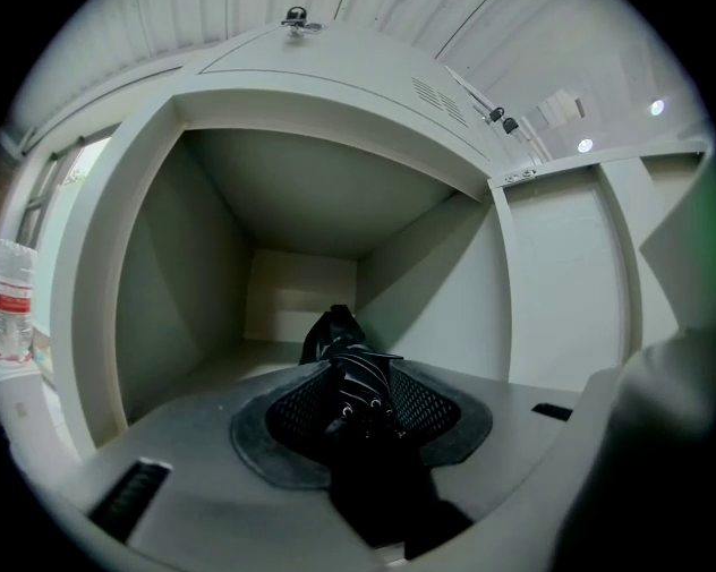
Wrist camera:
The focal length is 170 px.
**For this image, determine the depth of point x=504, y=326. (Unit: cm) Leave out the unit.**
11.3

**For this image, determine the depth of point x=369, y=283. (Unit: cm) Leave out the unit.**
38.0

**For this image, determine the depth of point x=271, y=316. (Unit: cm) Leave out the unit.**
39.9

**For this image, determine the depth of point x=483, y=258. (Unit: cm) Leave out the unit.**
13.8

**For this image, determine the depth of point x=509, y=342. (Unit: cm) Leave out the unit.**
10.7

